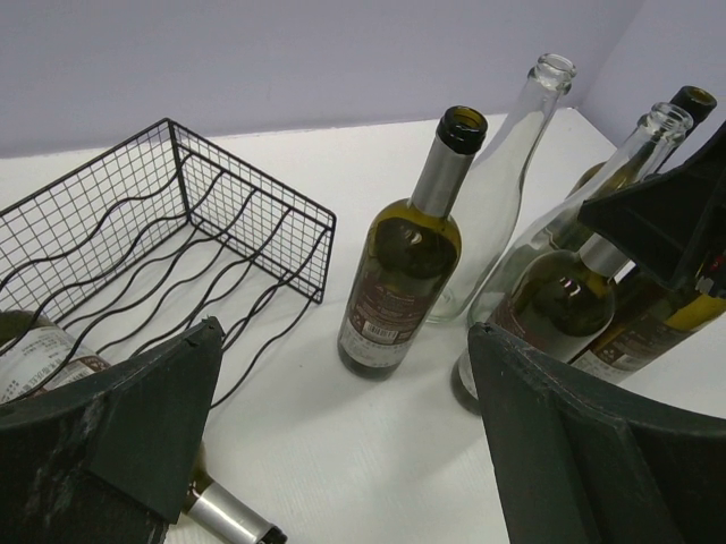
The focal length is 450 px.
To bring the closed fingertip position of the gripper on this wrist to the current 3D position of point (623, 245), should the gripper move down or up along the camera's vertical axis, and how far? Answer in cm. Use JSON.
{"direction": "up", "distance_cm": 3.8}

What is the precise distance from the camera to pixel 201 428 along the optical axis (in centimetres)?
13.3

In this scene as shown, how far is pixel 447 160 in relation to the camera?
10.58 inches

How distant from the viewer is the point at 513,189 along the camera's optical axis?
0.39 meters

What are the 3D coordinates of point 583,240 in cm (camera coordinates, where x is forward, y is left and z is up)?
(37.2, -18.3, 3.1)

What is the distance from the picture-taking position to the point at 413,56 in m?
0.68

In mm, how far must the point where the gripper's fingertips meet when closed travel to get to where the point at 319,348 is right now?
335

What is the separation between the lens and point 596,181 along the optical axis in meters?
0.35

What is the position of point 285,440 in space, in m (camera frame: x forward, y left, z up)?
(0.413, 0.075, -0.152)

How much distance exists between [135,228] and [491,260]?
407mm

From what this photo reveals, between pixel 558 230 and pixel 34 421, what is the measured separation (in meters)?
0.39

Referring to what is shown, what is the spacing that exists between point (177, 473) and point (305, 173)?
0.56 metres

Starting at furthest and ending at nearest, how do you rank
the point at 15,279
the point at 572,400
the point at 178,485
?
the point at 15,279
the point at 178,485
the point at 572,400

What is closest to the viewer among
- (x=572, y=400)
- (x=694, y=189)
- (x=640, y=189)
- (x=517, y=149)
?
(x=572, y=400)

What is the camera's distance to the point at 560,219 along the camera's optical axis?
0.38 meters

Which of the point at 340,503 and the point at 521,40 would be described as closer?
the point at 340,503

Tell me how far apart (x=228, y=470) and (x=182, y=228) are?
0.29m

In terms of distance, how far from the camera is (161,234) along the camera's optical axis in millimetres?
524

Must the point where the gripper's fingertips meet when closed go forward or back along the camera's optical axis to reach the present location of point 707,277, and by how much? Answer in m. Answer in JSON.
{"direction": "forward", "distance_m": 0.079}

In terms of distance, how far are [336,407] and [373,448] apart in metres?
0.05

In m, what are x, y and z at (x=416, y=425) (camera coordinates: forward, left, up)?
(0.446, -0.051, -0.149)

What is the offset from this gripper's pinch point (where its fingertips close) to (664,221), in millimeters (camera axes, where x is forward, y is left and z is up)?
(91, -170, 49)

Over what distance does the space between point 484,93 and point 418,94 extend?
145 mm

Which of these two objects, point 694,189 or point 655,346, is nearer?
point 694,189

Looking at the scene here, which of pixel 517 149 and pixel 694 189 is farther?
pixel 517 149

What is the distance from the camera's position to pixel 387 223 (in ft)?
1.06

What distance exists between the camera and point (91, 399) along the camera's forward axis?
85 millimetres
